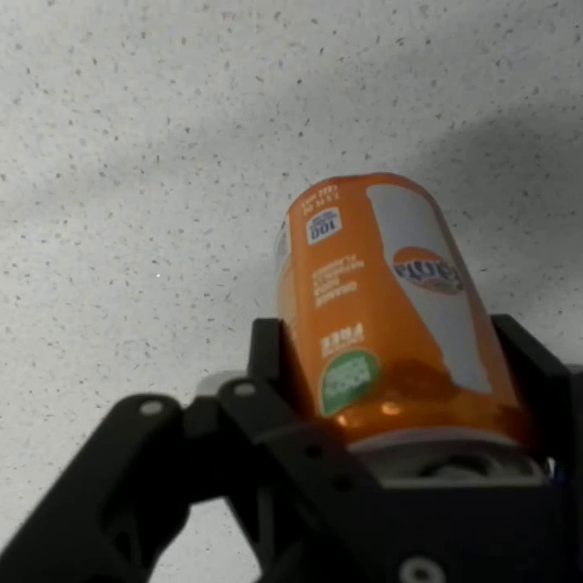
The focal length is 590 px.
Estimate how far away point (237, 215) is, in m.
0.29
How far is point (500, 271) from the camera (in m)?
0.31
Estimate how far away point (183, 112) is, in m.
0.26
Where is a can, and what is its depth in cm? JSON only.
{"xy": [396, 365], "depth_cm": 12.3}
